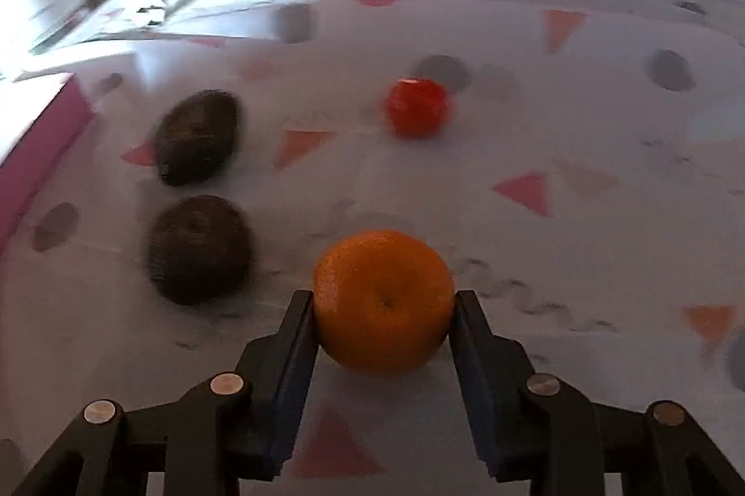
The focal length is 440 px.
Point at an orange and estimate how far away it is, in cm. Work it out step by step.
Position in the image: (383, 287)
Edges: (383, 230), (383, 375)
Span in pixels = 375 - 230 = 145 px
Actual span ≈ 3.7 cm
Distance from the camera = focal length · actual span / span in pixels = 440 · 3.7 / 145 = 11.2 cm
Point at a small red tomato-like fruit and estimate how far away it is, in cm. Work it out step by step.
Position in the image: (414, 106)
Edges: (385, 108), (448, 108)
Span in pixels = 448 - 385 = 63 px
Actual span ≈ 2.8 cm
Distance from the camera = focal length · actual span / span in pixels = 440 · 2.8 / 63 = 19.6 cm
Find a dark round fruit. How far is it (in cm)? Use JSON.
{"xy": [199, 258], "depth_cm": 13.4}
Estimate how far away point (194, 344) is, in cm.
13.0
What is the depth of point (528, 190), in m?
0.17
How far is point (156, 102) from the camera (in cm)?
22.3
